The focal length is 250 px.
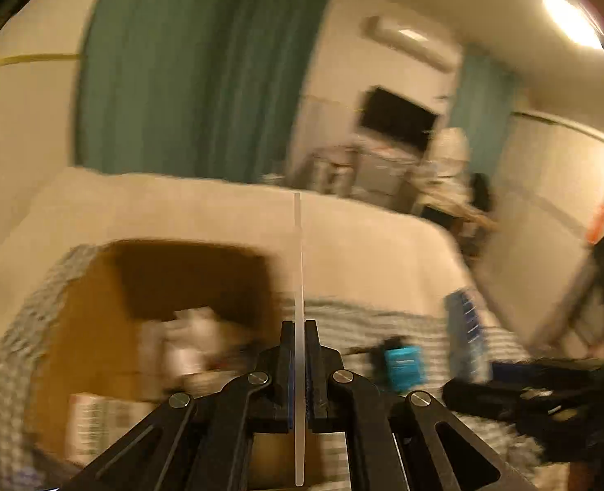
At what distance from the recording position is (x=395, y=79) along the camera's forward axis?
1.830 meters

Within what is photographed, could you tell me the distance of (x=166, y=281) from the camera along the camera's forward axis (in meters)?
0.302

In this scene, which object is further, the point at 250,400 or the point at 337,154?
the point at 337,154

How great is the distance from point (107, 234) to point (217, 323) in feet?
1.138

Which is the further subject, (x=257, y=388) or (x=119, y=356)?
(x=119, y=356)

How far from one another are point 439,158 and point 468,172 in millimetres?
491

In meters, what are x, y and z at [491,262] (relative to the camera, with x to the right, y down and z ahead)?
(1.955, 0.130, 2.061)

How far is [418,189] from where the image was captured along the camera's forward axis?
6.042ft

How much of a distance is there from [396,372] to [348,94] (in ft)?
7.375

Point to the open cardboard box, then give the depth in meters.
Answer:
(100, 310), 0.221 meters

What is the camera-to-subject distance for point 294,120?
6.767 ft

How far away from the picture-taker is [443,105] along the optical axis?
1.898 m

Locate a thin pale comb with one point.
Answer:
(298,270)

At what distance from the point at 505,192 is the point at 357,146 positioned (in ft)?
5.348

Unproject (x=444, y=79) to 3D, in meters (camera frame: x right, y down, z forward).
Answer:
(1.377, -1.643, 1.768)

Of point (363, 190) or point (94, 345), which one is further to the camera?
point (363, 190)

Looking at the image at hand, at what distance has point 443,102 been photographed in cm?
188.2

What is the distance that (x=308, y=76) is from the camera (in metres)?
1.868

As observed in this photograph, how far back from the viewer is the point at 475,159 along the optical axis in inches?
83.26
